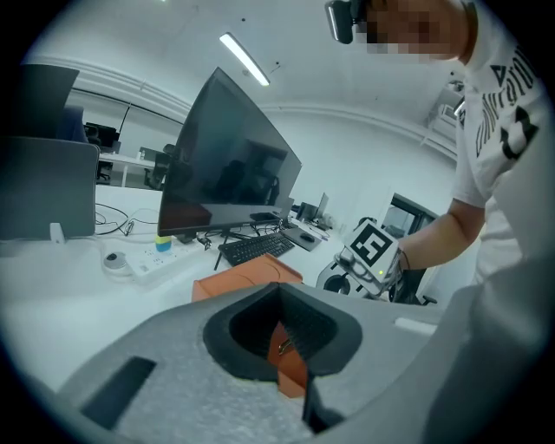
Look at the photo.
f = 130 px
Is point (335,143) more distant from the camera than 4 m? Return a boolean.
false
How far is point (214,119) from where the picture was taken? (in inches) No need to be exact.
Roughly 8 in.
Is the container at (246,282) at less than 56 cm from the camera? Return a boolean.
true
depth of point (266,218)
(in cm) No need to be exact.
67 cm from the camera.
